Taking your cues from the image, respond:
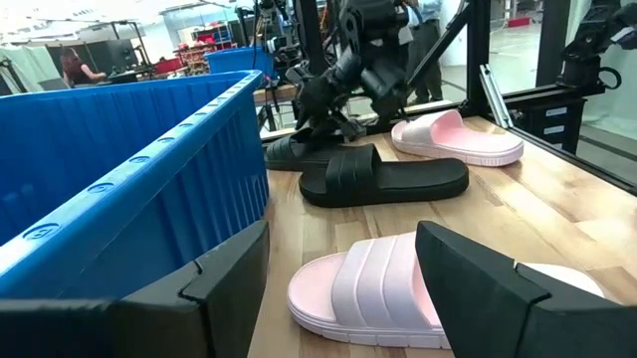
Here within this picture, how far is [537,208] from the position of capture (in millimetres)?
389

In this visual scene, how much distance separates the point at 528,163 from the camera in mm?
490

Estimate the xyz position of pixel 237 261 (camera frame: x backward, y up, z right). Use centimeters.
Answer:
(-7.3, -1.8, -1.9)

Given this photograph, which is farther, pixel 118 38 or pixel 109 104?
pixel 118 38

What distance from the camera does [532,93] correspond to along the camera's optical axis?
69.8 centimetres

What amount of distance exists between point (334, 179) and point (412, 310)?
242 millimetres

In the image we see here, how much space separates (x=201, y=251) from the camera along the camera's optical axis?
0.258 metres

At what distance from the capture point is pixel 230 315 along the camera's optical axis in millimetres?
69

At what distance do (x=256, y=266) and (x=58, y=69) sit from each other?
5.751 metres

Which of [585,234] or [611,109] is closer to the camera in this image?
[585,234]

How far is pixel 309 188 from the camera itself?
49.7cm

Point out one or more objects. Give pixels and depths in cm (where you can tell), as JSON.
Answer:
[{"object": "person", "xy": [74, 68]}, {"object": "slide", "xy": [298, 150], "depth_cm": 64.5}]

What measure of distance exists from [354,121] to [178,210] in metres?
0.484

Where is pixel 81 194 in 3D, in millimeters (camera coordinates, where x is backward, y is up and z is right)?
(-137, -5, -103)

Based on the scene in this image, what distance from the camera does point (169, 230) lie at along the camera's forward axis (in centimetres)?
21.0

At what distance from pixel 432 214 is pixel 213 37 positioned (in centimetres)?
433.6

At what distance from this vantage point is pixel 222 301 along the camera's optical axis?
6.4 centimetres

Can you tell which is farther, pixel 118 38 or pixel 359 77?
pixel 118 38
